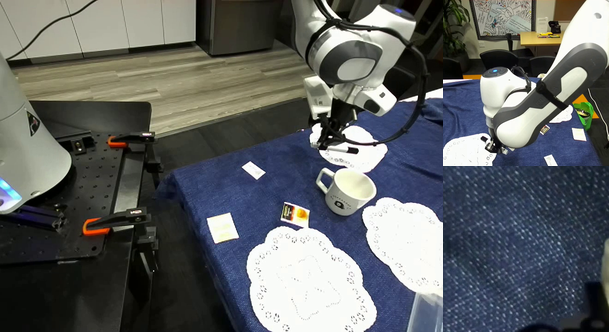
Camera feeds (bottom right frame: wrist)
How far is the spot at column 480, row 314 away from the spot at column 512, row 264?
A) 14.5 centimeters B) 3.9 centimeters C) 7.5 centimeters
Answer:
B
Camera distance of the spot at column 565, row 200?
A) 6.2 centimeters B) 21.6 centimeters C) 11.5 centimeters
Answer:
B
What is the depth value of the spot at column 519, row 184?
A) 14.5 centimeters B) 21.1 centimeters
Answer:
B
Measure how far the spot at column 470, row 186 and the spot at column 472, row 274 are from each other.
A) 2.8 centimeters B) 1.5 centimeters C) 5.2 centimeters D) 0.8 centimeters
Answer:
C
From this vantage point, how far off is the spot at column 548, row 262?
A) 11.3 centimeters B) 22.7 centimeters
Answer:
B
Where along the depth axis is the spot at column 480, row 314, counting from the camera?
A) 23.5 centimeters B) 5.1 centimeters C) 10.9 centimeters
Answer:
A
